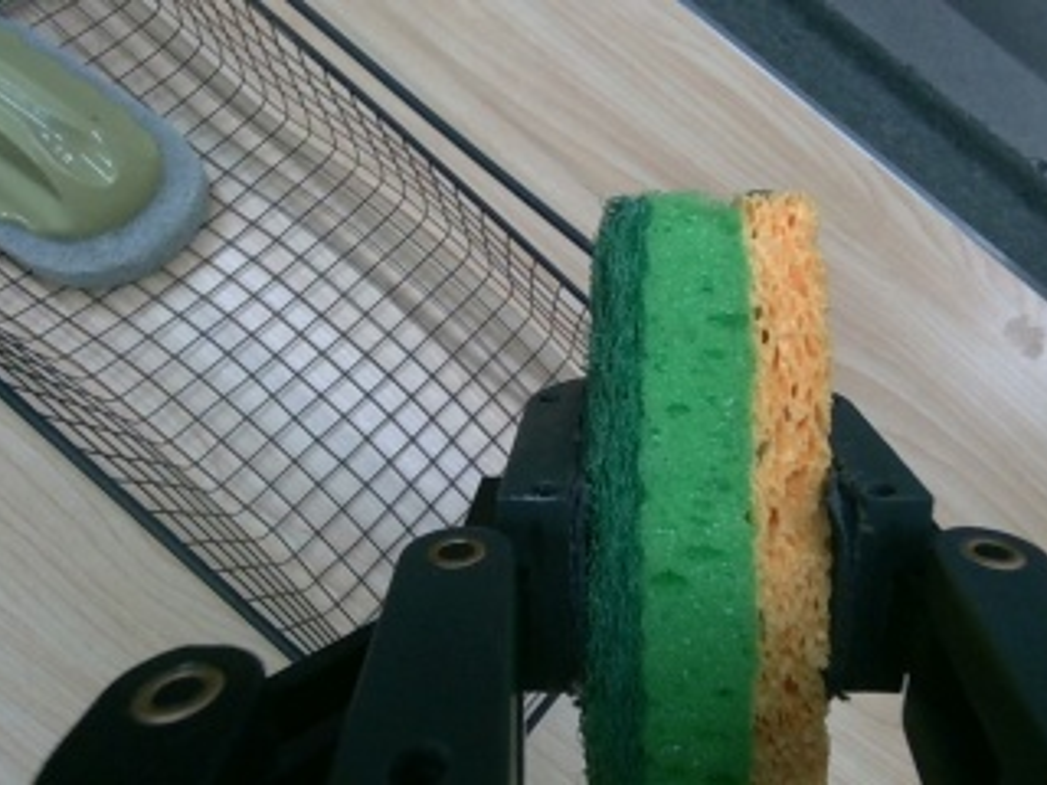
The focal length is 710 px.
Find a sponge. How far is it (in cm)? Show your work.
Location: (708, 390)
Edges: (589, 486), (818, 488)
Apparent size = sqrt((818 - 589)^2 + (488 - 486)^2) = 229 px
Real size ≈ 2.4 cm
Depth = focal length * real size / apparent size = 710 * 2.4 / 229 = 7.4 cm
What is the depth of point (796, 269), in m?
0.080
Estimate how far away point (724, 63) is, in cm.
39.9
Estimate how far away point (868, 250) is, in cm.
38.3
